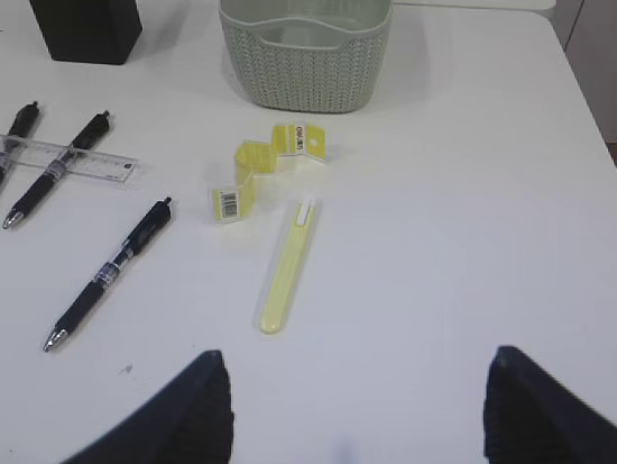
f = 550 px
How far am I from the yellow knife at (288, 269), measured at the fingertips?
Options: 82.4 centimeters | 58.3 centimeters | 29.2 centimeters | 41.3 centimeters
29.2 centimeters
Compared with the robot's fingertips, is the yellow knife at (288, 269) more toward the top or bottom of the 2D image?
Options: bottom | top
top
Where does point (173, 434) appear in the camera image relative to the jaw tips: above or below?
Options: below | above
below
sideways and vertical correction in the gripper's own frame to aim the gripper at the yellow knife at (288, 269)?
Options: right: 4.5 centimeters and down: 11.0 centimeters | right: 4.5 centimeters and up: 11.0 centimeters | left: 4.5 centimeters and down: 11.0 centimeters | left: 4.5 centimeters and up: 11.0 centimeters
left: 4.5 centimeters and down: 11.0 centimeters
